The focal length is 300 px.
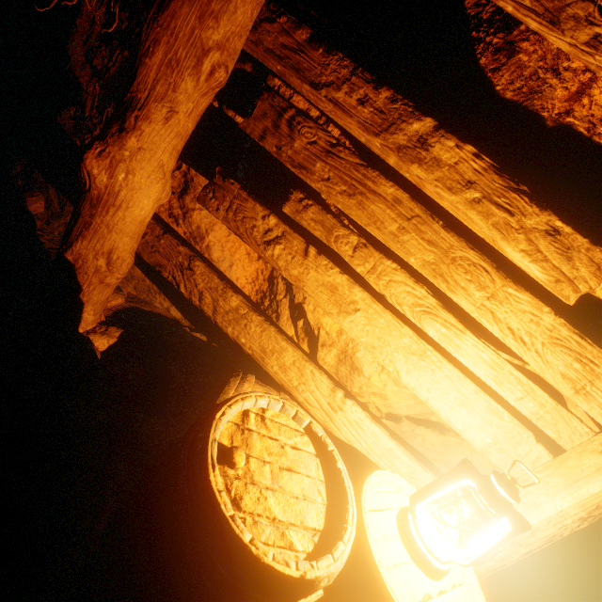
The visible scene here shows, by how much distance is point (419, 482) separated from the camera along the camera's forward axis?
1.66m

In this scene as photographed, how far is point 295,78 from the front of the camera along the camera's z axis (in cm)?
152

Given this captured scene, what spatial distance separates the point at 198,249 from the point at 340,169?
1434mm

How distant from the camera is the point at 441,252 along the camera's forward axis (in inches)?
57.3

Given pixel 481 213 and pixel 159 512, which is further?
pixel 481 213

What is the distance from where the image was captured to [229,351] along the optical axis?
8.60 ft

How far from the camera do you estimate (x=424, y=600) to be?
0.98m

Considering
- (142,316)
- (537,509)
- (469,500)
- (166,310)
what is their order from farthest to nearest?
(166,310)
(142,316)
(537,509)
(469,500)

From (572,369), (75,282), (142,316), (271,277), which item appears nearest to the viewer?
(572,369)

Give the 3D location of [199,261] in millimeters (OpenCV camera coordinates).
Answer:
(-634, -251, 1887)

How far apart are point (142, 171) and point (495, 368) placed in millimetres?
2054

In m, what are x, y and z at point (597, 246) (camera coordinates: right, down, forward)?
(1.24, -0.23, 1.26)

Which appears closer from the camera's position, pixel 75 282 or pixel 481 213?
pixel 481 213

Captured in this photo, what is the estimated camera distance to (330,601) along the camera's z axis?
956 mm

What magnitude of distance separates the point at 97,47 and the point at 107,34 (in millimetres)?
83

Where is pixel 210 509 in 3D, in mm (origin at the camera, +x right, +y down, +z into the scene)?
(-231, 531, 768)

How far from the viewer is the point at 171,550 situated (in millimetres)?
799

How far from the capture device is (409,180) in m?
1.48

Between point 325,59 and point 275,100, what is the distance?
0.30m

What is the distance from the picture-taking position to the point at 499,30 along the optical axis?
136 centimetres

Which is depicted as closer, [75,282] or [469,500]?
[469,500]

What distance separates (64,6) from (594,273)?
371 centimetres

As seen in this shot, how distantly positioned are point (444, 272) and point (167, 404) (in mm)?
1854
